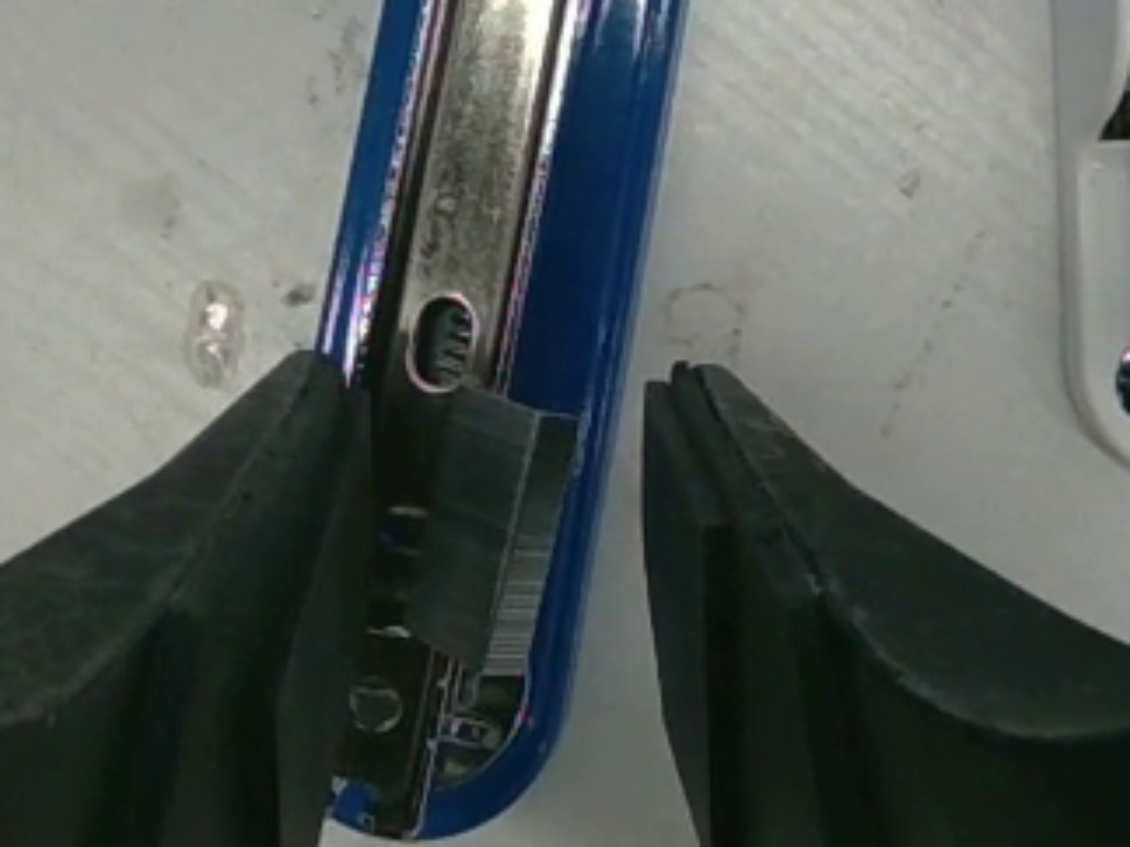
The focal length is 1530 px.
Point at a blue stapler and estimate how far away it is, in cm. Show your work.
Pixel: (477, 309)
Opposite edges: (377, 69), (667, 117)
Size in pixels = sqrt((667 - 377)^2 + (117 - 69)^2) = 294 px
Actual size: about 3.1 cm
Depth = focal length * actual size / size in pixels = 1530 * 3.1 / 294 = 16.1 cm
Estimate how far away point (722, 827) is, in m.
0.11
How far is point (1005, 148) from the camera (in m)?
0.17
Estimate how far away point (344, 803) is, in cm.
15.3
